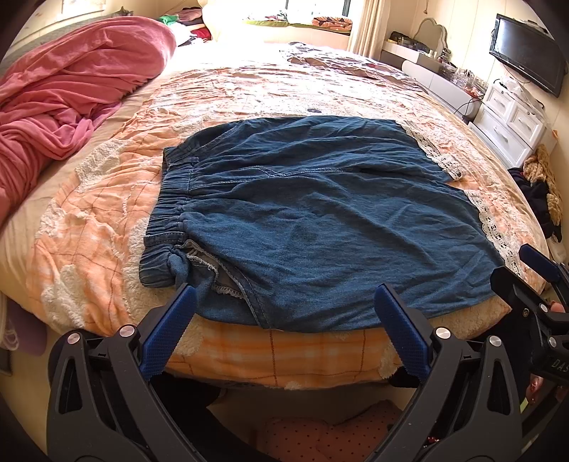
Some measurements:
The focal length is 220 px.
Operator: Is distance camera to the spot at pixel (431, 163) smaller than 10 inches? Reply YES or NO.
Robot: NO.
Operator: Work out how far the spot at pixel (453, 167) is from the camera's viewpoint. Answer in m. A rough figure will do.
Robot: 0.33 meters.
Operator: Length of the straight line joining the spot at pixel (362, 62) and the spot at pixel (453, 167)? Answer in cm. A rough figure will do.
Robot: 103 centimeters.
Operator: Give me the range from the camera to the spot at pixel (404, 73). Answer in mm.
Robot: 1615 millimeters.
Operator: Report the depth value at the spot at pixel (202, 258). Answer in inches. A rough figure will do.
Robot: 6 inches.
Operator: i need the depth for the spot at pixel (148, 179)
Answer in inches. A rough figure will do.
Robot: 10 inches.
